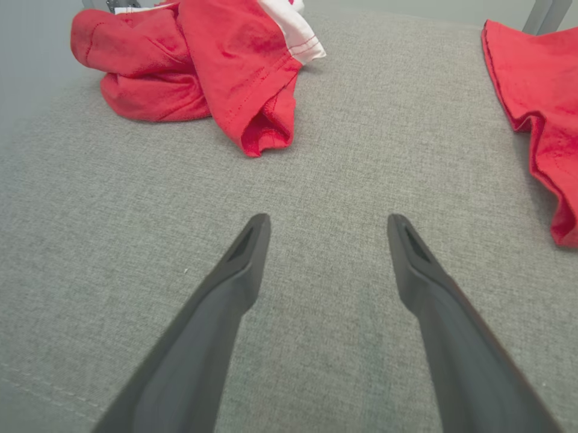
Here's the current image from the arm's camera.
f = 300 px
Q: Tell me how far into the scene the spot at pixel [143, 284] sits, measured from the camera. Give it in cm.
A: 15.1 cm.
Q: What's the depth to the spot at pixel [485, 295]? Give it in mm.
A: Approximately 129 mm.
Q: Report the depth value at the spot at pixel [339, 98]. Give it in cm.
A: Approximately 21.4 cm.
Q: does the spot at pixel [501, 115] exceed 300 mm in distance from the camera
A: no
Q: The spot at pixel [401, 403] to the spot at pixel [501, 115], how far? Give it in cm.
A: ~20.1 cm
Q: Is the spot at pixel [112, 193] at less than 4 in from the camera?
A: no
